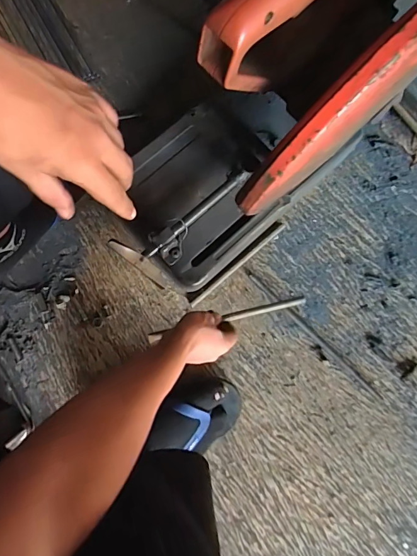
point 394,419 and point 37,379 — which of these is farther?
point 394,419

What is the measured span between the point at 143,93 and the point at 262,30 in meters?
0.530

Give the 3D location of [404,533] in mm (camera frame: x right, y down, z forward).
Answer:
(292, 388, 711)

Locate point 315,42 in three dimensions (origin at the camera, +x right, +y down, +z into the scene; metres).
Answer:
(0.102, -0.236, 0.358)

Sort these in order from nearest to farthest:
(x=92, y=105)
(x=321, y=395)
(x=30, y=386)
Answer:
(x=92, y=105) → (x=30, y=386) → (x=321, y=395)

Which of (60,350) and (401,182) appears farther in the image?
(401,182)

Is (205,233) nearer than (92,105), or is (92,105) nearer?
(92,105)

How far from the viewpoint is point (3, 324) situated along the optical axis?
2.113 feet

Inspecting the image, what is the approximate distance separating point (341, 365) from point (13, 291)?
0.603 meters

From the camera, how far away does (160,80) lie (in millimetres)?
693

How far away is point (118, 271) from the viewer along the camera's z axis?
0.683 m

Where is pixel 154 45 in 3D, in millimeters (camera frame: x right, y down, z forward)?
(-116, -491, 706)

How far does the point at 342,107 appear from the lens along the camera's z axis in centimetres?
29.0

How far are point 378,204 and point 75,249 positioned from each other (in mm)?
590

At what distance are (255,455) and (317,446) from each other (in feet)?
0.346

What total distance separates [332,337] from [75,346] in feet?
1.501

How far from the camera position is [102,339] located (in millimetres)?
670

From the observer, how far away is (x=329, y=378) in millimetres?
722

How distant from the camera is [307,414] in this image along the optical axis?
0.710 m

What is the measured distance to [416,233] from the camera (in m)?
0.772

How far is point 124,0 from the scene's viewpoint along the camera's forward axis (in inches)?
28.46

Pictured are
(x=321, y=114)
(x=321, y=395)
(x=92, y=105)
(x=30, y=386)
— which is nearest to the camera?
(x=92, y=105)

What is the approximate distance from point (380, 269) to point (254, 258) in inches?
9.10
